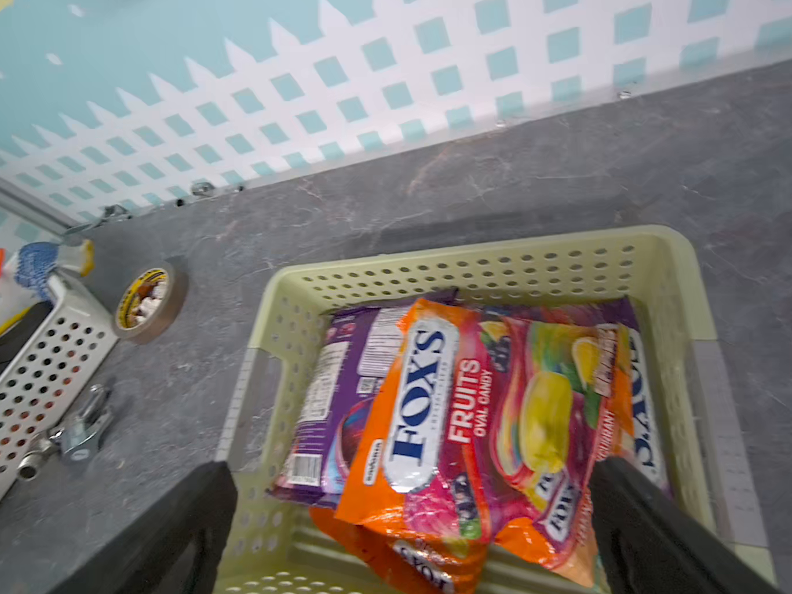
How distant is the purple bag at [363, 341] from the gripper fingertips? roughly 8.4 inches
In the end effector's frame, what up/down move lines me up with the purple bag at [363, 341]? 3.7 inches down
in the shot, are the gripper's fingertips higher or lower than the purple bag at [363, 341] lower
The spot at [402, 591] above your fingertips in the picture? no
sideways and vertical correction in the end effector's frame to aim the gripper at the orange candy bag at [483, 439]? 1.5 inches to the right; 3.2 inches down
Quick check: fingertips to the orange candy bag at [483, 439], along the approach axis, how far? roughly 3.4 inches
